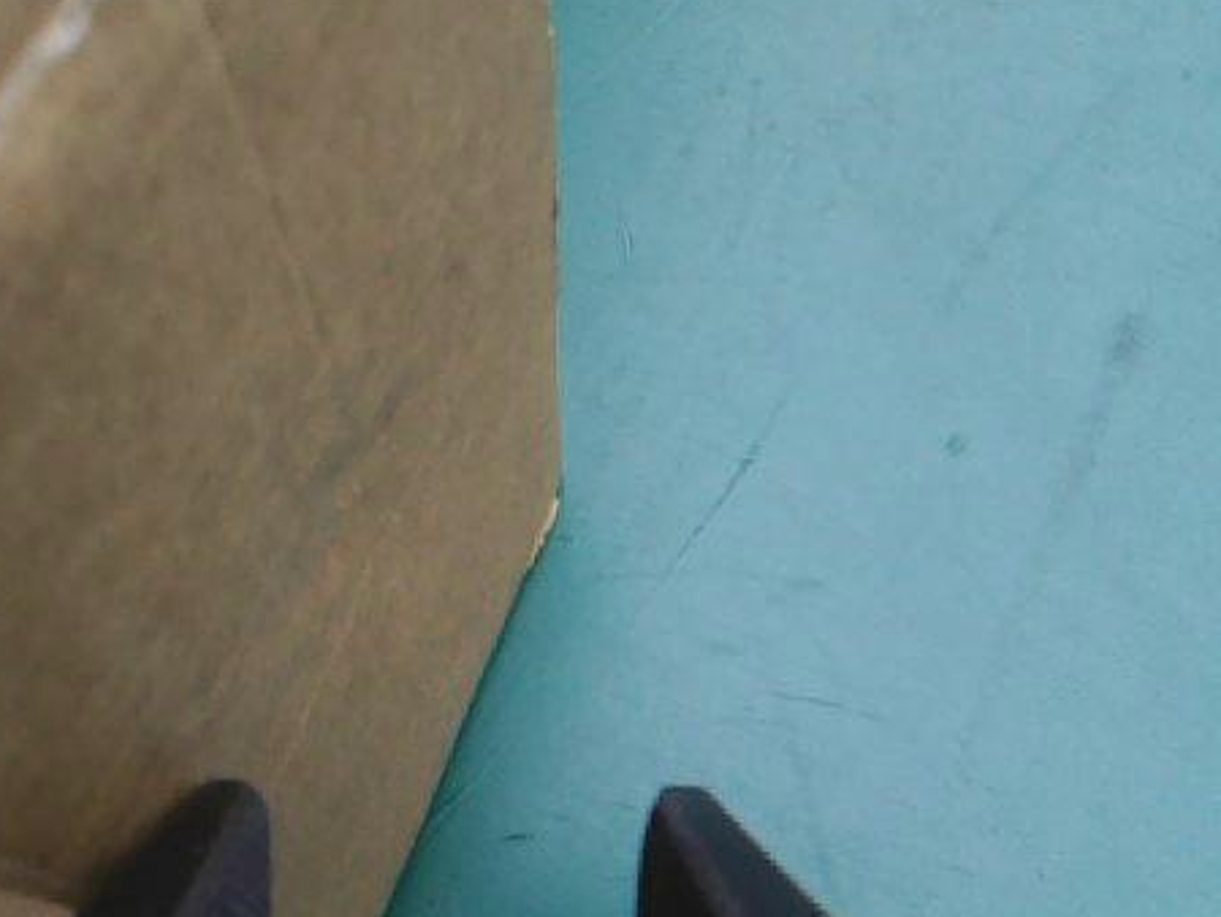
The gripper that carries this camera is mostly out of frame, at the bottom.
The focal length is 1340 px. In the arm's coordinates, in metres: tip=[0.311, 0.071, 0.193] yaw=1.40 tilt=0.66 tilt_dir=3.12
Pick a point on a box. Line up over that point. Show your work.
Box: pixel (118, 430)
Spot straight below the gripper: (515, 905)
Gap right in the image ≈ -0.016 m
Gap up in the image ≈ 0.025 m
Image right, in the arm's axes = (cos(yaw), sin(yaw)) = (cos(1.40), sin(1.40)) = (0.170, 0.985)
Image up, in the arm's axes = (-sin(yaw), cos(yaw)) = (-0.985, 0.170)
Move = gap right × image right + gap up × image up = -0.016 × (0.170, 0.985) + 0.025 × (-0.985, 0.170) = (-0.027, -0.012) m
New position = tip + move = (0.311, 0.071) + (-0.027, -0.012) = (0.284, 0.059) m
Distance to move = √((-0.027)² + (-0.012)²) = 0.030 m
Lined up already (within 0.02 m)? 0.030 ≥ 0.02, so no
